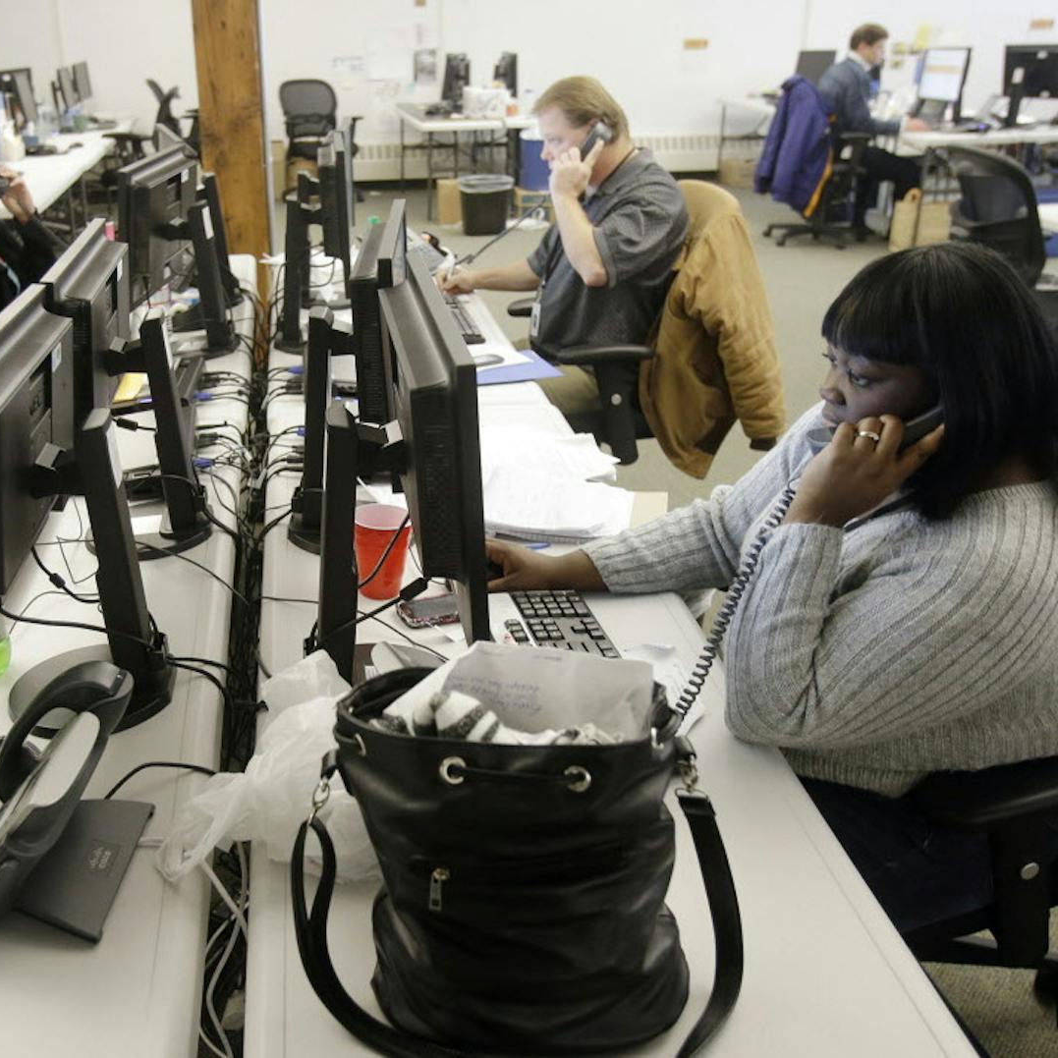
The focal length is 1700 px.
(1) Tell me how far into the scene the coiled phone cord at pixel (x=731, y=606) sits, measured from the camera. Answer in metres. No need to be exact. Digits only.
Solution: 2.0
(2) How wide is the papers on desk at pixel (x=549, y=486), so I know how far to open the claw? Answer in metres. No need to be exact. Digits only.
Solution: 0.2
